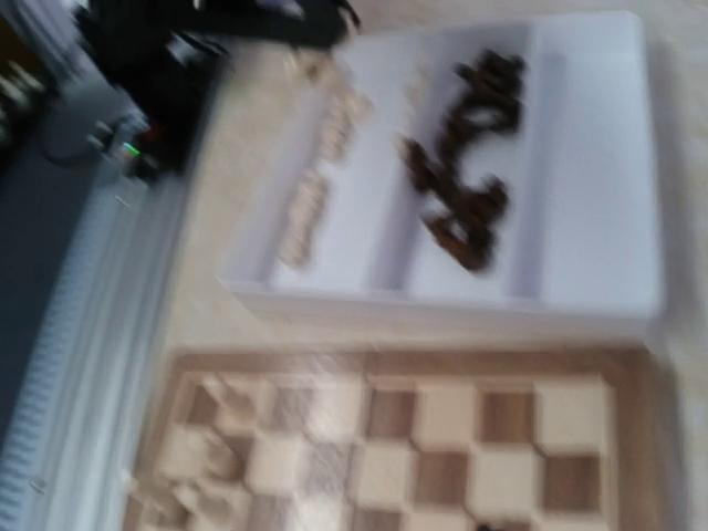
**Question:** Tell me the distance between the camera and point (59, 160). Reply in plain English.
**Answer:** Approximately 64.5 centimeters.

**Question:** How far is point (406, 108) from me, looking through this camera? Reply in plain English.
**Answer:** About 45.9 centimeters.

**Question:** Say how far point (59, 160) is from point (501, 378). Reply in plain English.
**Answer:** 60.1 centimeters or so.

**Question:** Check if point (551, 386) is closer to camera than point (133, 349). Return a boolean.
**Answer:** True

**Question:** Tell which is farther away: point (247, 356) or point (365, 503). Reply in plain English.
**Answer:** Farther: point (247, 356)

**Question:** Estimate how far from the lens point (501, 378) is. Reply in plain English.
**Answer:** That's 27.2 centimeters.

